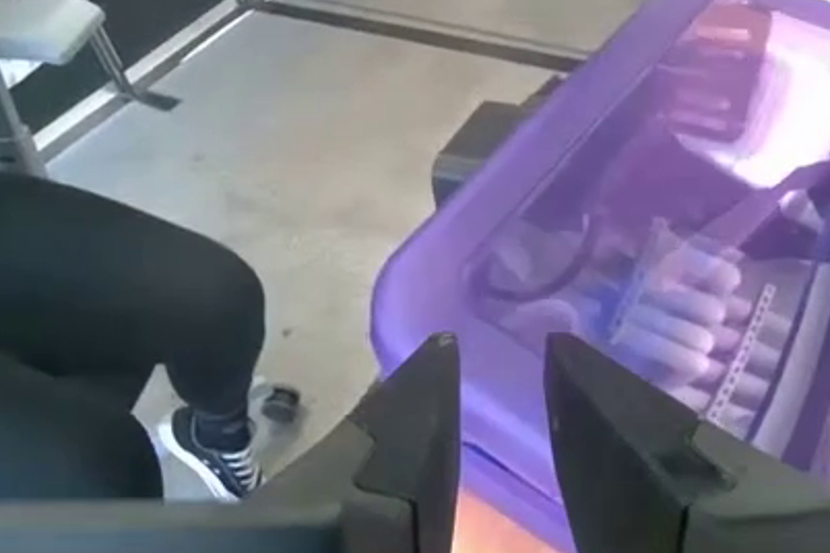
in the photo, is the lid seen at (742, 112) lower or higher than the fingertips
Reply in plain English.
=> The lid seen at (742, 112) is higher in the photo.
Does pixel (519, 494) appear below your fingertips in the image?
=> Yes.
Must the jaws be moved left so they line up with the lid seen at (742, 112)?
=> No
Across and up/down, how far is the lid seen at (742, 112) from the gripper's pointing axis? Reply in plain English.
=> The sideways and vertical offset from the gripper's axis to the lid seen at (742, 112) is 89 mm right and 22 mm up.
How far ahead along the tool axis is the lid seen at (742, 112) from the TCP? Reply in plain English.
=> The forward distance from the fingertips along the tool axis to the lid seen at (742, 112) is 138 mm.
